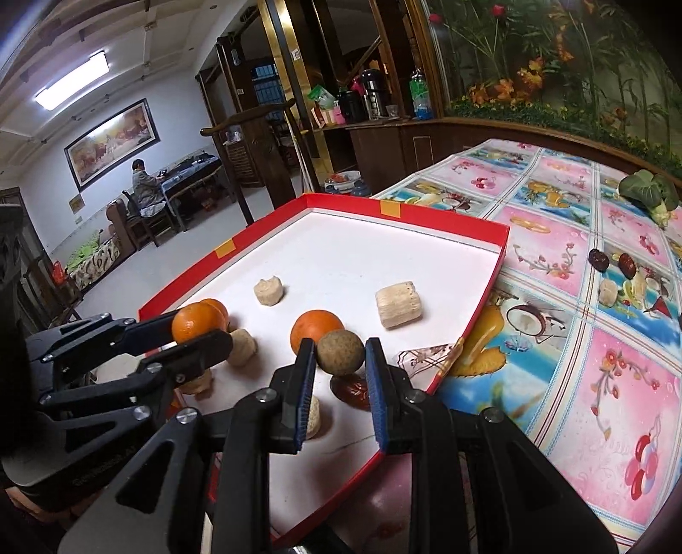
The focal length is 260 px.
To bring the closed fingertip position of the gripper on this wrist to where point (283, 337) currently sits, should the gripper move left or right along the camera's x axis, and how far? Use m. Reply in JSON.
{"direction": "left", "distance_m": 0.040}

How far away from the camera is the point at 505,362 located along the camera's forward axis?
0.449 feet

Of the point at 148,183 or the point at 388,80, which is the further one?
the point at 148,183

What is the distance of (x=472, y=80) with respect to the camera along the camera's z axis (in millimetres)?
939

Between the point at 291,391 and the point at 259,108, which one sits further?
the point at 259,108

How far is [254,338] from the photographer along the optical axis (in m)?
0.19

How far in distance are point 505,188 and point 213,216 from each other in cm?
353.2

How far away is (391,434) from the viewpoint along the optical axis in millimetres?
66

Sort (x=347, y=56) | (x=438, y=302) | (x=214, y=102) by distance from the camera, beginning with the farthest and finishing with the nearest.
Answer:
(x=214, y=102)
(x=347, y=56)
(x=438, y=302)

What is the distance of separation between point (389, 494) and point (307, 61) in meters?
2.31

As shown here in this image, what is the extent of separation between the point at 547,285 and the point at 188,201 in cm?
408.8

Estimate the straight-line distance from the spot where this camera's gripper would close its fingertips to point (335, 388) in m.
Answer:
0.02

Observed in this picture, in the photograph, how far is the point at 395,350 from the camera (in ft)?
0.50

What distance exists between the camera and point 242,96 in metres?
2.72

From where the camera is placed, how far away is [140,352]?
117mm

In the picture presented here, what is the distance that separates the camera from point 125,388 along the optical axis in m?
0.07

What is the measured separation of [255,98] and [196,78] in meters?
2.02

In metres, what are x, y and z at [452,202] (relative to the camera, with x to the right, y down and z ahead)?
(0.149, -0.103, 0.312)

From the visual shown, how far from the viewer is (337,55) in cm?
157.0

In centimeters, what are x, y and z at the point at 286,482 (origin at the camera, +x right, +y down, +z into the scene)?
(-2.6, 10.2, 10.3)

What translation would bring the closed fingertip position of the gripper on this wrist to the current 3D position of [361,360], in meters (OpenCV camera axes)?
(0.009, -0.001, -0.014)

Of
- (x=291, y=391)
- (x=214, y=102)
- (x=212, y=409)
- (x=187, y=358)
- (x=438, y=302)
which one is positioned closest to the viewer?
(x=291, y=391)

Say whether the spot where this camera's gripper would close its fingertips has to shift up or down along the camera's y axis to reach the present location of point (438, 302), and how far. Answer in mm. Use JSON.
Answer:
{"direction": "up", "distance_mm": 21}

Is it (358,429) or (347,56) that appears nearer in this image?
(358,429)

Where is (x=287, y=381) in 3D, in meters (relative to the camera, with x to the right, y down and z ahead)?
(-0.019, 0.037, 0.090)

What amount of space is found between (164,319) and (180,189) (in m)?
3.64

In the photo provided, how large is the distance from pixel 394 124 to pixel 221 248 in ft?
4.55
